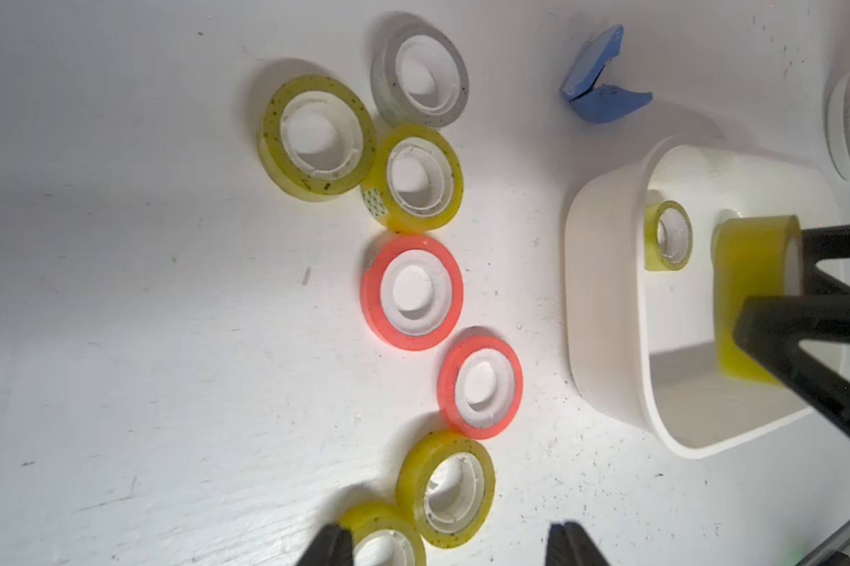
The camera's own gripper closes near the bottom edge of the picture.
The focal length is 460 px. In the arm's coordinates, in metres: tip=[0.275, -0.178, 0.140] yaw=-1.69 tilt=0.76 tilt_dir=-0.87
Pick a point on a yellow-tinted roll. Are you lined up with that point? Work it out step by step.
Yellow-tinted roll: pixel (449, 515)
Going straight down, the gripper lands at: (297, 419)
Error right in the picture ≈ 0.073 m
Error up in the picture ≈ -0.052 m
Picture right, in the arm's axes = (cos(yaw), sin(yaw)) = (cos(-1.69), sin(-1.69)) = (-0.119, -0.993)
Picture up, in the arm's axes = (-sin(yaw), cos(yaw)) = (0.993, -0.119)
Move = error right × picture right + error up × picture up = 0.073 × (-0.119, -0.993) + (-0.052) × (0.993, -0.119) = (-0.060, -0.066) m
Target = tip + move = (0.275, -0.178) + (-0.060, -0.066) = (0.215, -0.244) m
Length of the move = √((-0.060)² + (-0.066)²) = 0.089 m
Lined up (within 0.02 m)? 0.089 ≥ 0.02, so no
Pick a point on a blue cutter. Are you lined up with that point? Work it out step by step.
Blue cutter: pixel (608, 102)
Going straight down, the gripper lands at: (297, 419)
Error right in the picture ≈ 0.178 m
Error up in the picture ≈ 0.164 m
Picture right, in the arm's axes = (cos(yaw), sin(yaw)) = (cos(-1.69), sin(-1.69)) = (-0.119, -0.993)
Picture up, in the arm's axes = (-sin(yaw), cos(yaw)) = (0.993, -0.119)
Move = error right × picture right + error up × picture up = 0.178 × (-0.119, -0.993) + 0.164 × (0.993, -0.119) = (0.142, -0.196) m
Target = tip + move = (0.275, -0.178) + (0.142, -0.196) = (0.417, -0.374) m
Length of the move = √(0.142² + (-0.196)²) = 0.242 m
Lined up (within 0.02 m)? 0.242 ≥ 0.02, so no
